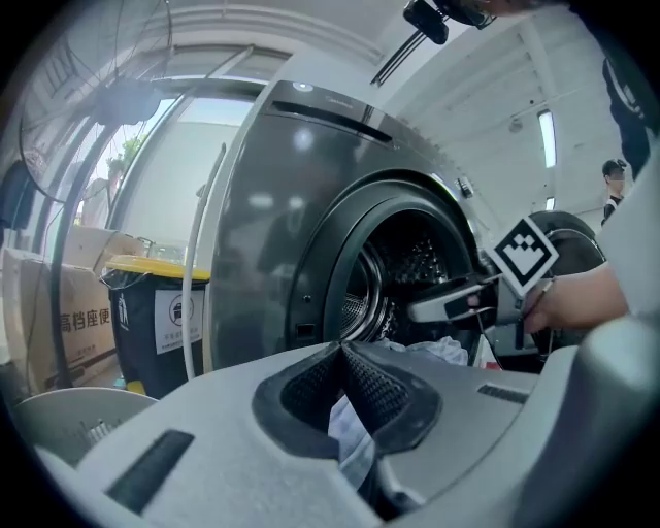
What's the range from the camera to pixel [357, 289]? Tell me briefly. In this image, the depth of pixel [357, 289] is roughly 70.4 centimeters.
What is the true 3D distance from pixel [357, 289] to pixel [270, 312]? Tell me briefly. Pixel [270, 312] lies at a distance from pixel [357, 289] of about 60.6 centimeters.
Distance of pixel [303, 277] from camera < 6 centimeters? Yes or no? No
